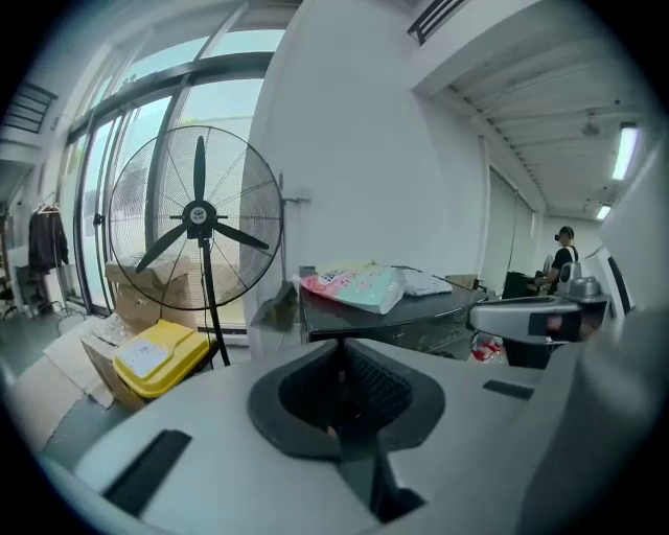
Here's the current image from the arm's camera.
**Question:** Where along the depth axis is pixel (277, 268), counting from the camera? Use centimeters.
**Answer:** Looking through the camera, pixel (277, 268) is about 87.3cm away.

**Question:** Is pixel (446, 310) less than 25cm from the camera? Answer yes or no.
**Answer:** no

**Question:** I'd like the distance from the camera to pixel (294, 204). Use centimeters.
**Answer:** From the viewpoint of this photo, pixel (294, 204) is 86.2cm away.

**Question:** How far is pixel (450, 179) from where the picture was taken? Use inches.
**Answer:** Pixel (450, 179) lies at roughly 44.5in from the camera.

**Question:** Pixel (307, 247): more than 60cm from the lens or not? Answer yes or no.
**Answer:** yes

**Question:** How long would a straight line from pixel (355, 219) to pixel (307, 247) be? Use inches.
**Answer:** distance from pixel (355, 219) to pixel (307, 247) is roughly 13.8in

